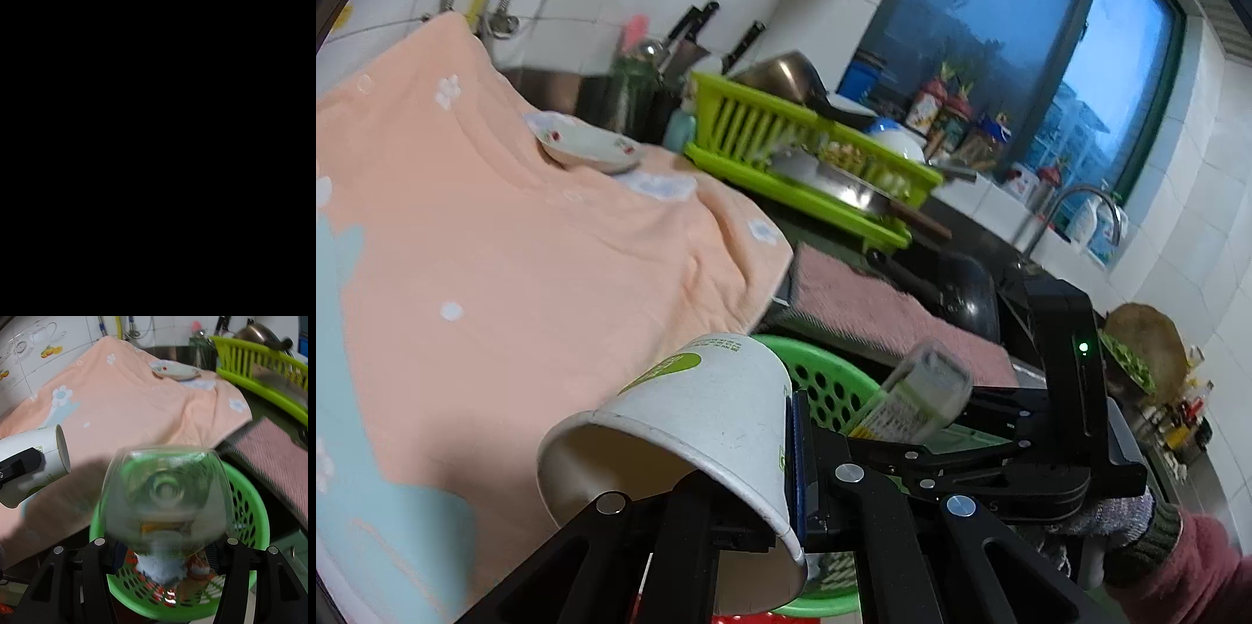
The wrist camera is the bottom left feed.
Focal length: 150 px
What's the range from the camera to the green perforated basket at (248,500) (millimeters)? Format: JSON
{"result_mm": 198}
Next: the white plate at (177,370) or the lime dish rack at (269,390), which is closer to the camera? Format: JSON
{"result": "lime dish rack"}
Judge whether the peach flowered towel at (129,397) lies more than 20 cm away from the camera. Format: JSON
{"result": true}
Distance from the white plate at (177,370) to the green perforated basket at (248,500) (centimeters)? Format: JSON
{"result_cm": 53.1}
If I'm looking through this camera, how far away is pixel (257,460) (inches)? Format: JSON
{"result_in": 7.5}
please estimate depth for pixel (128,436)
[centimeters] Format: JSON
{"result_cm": 25.6}
